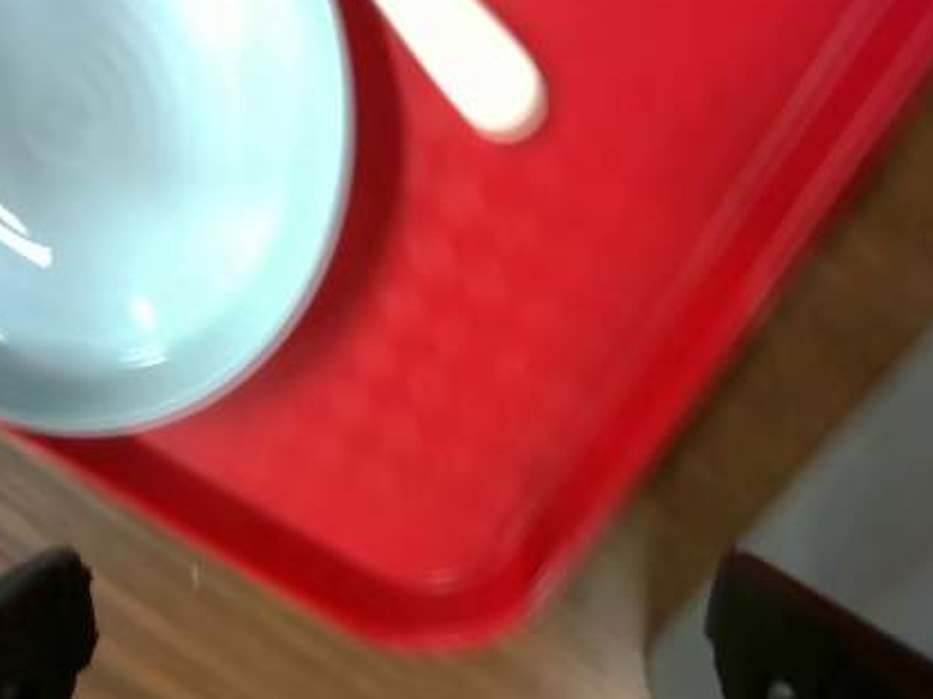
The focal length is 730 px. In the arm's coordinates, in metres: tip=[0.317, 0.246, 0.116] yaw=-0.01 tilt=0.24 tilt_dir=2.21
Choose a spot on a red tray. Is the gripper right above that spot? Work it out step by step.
Red tray: at (408, 475)
Spot straight below the gripper: (462, 339)
Gap right in the picture ≈ -0.016 m
Gap up in the picture ≈ -0.044 m
Picture right, in the arm's axes = (cos(yaw), sin(yaw)) = (cos(-0.01), sin(-0.01)) = (1.000, -0.010)
Picture up, in the arm's axes = (-sin(yaw), cos(yaw)) = (0.010, 1.000)
Move = gap right × picture right + gap up × picture up = -0.016 × (1.000, -0.010) + (-0.044) × (0.010, 1.000) = (-0.016, -0.044) m
Target = tip + move = (0.317, 0.246) + (-0.016, -0.044) = (0.301, 0.202) m
Length of the move = √((-0.016)² + (-0.044)²) = 0.047 m
Lined up (within 0.02 m)? 0.047 ≥ 0.02, so no
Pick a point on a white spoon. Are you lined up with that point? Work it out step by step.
White spoon: at (477, 61)
Spot straight below the gripper: (462, 339)
Gap right in the picture ≈ 0.002 m
Gap up in the picture ≈ 0.077 m
Picture right, in the arm's axes = (cos(yaw), sin(yaw)) = (cos(-0.01), sin(-0.01)) = (1.000, -0.010)
Picture up, in the arm's axes = (-sin(yaw), cos(yaw)) = (0.010, 1.000)
Move = gap right × picture right + gap up × picture up = 0.002 × (1.000, -0.010) + 0.077 × (0.010, 1.000) = (0.003, 0.077) m
Target = tip + move = (0.317, 0.246) + (0.003, 0.077) = (0.320, 0.323) m
Length of the move = √(0.003² + 0.077²) = 0.077 m
Lined up (within 0.02 m)? 0.077 ≥ 0.02, so no
